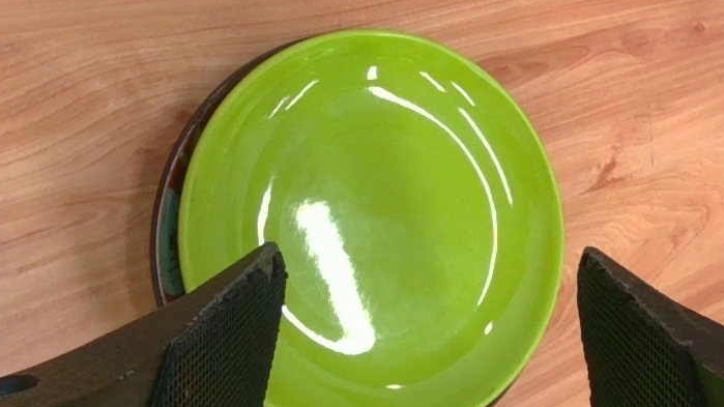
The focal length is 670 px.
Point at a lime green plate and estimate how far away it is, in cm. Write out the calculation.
Position in the image: (369, 164)
Endpoints: (264, 63), (488, 402)
Size in pixels = sqrt((488 - 264)^2 + (402 - 63)^2) = 406 px
Physical size ≈ 14.9 cm
Distance = focal length * physical size / size in pixels = 670 * 14.9 / 406 = 24.6 cm
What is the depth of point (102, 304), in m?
0.225
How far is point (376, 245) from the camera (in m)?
0.259
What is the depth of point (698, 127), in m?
0.361
